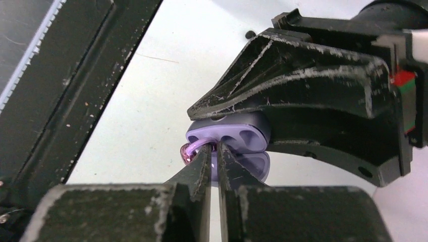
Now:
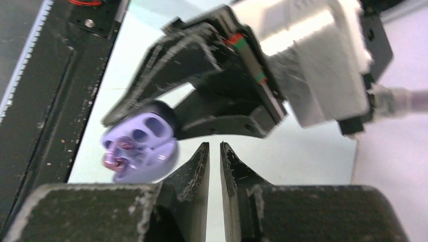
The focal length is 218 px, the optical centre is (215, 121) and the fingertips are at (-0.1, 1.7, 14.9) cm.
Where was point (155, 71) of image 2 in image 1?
[270, 84]
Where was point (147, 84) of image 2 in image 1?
[254, 94]
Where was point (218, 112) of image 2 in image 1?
[327, 141]
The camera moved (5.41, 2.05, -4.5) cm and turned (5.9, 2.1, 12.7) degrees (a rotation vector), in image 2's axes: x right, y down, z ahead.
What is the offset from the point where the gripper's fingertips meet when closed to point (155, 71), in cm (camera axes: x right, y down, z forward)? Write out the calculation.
In image 1: (270, 84)
Lens distortion: small
Corrected for the turn = (270, 84) rotated by (-5.9, -2.1, -12.7) degrees = (254, 97)
Parallax in x = 254 - 155 = 99 px
Pixels from centre = 254 - 215 = 39 px
Depth = (focal length · move right - pixels from centre · move ahead) / parallax = (218 · 5.41 - 39 · (-4.5)) / 99 = (1179.38 - (-175.5)) / 99 = 1354.88 / 99 = 13.7 cm
Right of the camera = (x - centre x) · depth / focal length = (155 - 215) · 13.7 / 218 = -3.8 cm
Down from the camera = (y - centre y) · depth / focal length = (71 - 121) · 13.7 / 218 = -3.1 cm
Offset = (right, down, depth) - fingertips = (-3.8, -3.1, 13.7) - (-0.1, 1.7, 14.9) = (-3.7, -4.8, -1.2) cm
Between the fingers? no
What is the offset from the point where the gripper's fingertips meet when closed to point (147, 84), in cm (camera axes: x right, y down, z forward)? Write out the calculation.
In image 1: (254, 94)
Lens distortion: small
Corrected for the turn = (254, 94) rotated by (-5.9, -2.1, -12.7) degrees = (241, 110)
Parallax in x = 241 - 147 = 94 px
Pixels from centre = 241 - 215 = 26 px
Depth = (focal length · move right - pixels from centre · move ahead) / parallax = (218 · 5.41 - 26 · (-4.5)) / 94 = (1179.38 - (-117)) / 94 = 1296.38 / 94 = 13.8 cm
Right of the camera = (x - centre x) · depth / focal length = (147 - 215) · 13.8 / 218 = -4.3 cm
Down from the camera = (y - centre y) · depth / focal length = (84 - 121) · 13.8 / 218 = -2.3 cm
Offset = (right, down, depth) - fingertips = (-4.3, -2.3, 13.8) - (-0.1, 1.7, 14.9) = (-4.2, -4.0, -1.1) cm
Between the fingers? no
